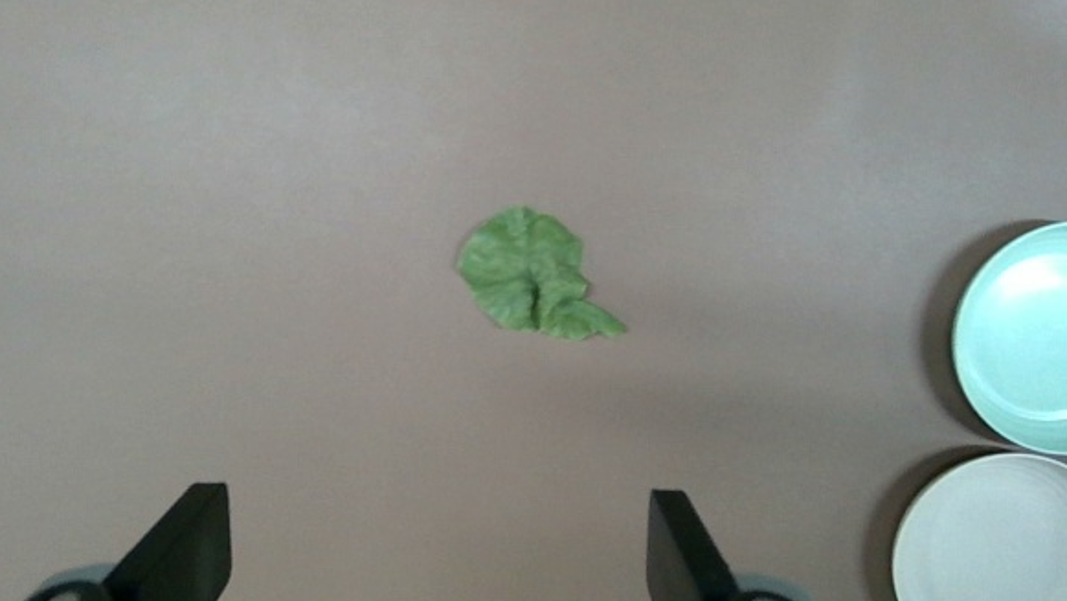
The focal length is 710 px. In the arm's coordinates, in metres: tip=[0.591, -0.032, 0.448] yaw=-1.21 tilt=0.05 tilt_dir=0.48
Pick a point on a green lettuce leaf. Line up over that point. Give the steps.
Green lettuce leaf: pixel (522, 258)
Going straight down, the gripper lands at: (477, 305)
Offset right in the image ~ 0.039 m
Offset up in the image ~ 0.041 m
Image right, in the arm's axes = (cos(yaw), sin(yaw)) = (cos(-1.21), sin(-1.21)) = (0.353, -0.936)
Image up, in the arm's axes = (-sin(yaw), cos(yaw)) = (0.936, 0.353)
Move = offset right * image right + offset up * image up = 0.039 * (0.353, -0.936) + 0.041 * (0.936, 0.353) = (0.052, -0.022) m
Target = tip + move = (0.591, -0.032) + (0.052, -0.022) = (0.643, -0.054) m
Distance to move = sqrt(0.052**2 + (-0.022)**2) = 0.056 m
Lined up before moving (within 0.02 m)? 0.056 >= 0.02, so no
